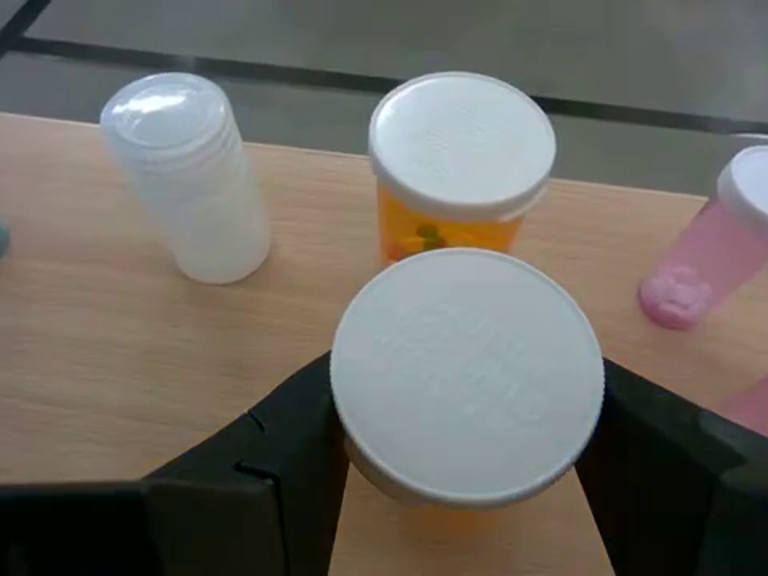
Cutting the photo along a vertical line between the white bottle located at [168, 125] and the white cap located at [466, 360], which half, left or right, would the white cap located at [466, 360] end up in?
right
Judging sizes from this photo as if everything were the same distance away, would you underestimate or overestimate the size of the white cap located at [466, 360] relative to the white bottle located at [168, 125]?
overestimate
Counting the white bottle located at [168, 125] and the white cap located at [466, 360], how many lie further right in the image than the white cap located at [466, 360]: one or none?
none
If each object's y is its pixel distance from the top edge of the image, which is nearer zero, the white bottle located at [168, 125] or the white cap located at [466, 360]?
the white bottle
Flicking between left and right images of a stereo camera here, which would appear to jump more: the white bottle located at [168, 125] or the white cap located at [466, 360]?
the white cap
